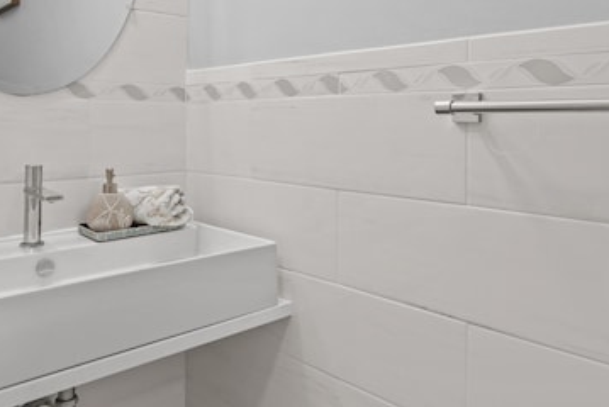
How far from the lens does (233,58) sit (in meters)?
1.44

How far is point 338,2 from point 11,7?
0.78m

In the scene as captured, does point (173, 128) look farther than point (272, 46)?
Yes

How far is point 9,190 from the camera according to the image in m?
1.32

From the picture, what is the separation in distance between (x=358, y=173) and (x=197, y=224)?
565 millimetres

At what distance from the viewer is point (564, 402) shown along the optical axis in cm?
90

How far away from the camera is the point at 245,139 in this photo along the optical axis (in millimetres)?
1419

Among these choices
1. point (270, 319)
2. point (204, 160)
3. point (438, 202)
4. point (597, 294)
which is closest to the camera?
point (597, 294)

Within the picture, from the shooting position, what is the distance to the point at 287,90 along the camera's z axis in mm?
1285

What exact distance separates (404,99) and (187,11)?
825mm

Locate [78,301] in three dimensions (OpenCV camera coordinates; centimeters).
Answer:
(-40, 17, 102)

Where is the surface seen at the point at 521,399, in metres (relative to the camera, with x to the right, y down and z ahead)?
(0.35, 0.31, 0.95)

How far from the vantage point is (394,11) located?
1062 millimetres

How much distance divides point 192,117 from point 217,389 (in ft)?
2.47

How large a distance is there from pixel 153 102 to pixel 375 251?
785 mm

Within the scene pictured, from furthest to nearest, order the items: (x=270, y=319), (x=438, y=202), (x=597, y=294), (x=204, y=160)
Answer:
(x=204, y=160)
(x=270, y=319)
(x=438, y=202)
(x=597, y=294)

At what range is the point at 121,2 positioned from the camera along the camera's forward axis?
4.76 feet

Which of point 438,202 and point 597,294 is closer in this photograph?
point 597,294

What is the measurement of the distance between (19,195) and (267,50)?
684 millimetres

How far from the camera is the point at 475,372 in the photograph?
39.5 inches

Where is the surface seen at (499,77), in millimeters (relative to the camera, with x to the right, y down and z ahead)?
(321, -210, 910)

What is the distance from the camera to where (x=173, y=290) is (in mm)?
1151
